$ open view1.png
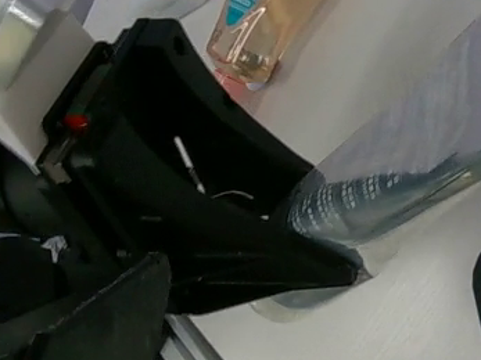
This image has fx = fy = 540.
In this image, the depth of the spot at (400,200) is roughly 16 cm.
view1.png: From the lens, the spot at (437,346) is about 35 cm away.
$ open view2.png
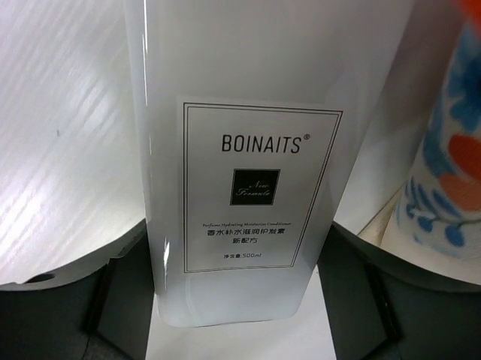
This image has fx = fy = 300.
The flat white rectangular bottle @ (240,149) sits 9 cm from the camera.
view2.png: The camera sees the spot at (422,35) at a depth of 13 cm.
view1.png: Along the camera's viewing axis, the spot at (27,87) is 19 cm out.
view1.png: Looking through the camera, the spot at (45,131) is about 20 cm away.
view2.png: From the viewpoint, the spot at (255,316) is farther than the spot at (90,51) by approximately 3 cm.
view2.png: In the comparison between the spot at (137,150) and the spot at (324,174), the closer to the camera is the spot at (324,174).
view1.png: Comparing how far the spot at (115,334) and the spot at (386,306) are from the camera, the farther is the spot at (386,306).
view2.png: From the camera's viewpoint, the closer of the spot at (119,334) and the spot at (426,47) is the spot at (119,334).
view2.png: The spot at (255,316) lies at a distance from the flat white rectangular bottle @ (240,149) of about 9 cm.
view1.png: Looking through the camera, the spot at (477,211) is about 35 cm away.
